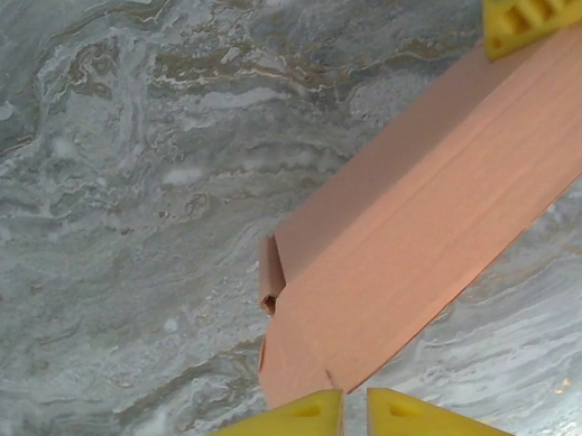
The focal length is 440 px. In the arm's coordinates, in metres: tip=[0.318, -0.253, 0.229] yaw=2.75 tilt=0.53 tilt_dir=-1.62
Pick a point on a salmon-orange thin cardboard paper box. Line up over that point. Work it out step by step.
Salmon-orange thin cardboard paper box: at (369, 259)
Where the gripper would land: (367, 390)
Gap right in the picture ≈ -0.001 m
Gap up in the picture ≈ 0.033 m
Picture right, in the arm's axes = (cos(yaw), sin(yaw)) = (cos(2.75), sin(2.75)) = (-0.924, 0.382)
Picture up, in the arm's axes = (-sin(yaw), cos(yaw)) = (-0.382, -0.924)
Move = gap right × picture right + gap up × picture up = -0.001 × (-0.924, 0.382) + 0.033 × (-0.382, -0.924) = (-0.012, -0.031) m
Target = tip + move = (0.318, -0.253) + (-0.012, -0.031) = (0.306, -0.284) m
Distance to move = √((-0.012)² + (-0.031)²) = 0.033 m
Lined up before the move (within 0.02 m)? 0.033 ≥ 0.02, so no
